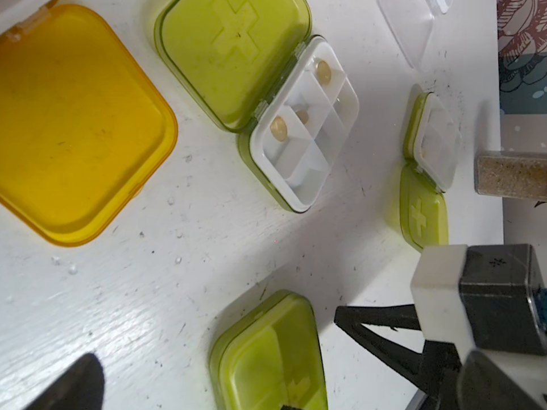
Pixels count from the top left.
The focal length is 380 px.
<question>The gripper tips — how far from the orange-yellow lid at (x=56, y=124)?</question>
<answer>0.121 meters</answer>
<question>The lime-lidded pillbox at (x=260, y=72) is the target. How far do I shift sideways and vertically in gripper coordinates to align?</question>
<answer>left 0.011 meters, then up 0.024 meters</answer>
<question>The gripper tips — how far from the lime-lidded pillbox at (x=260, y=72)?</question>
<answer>0.165 meters</answer>
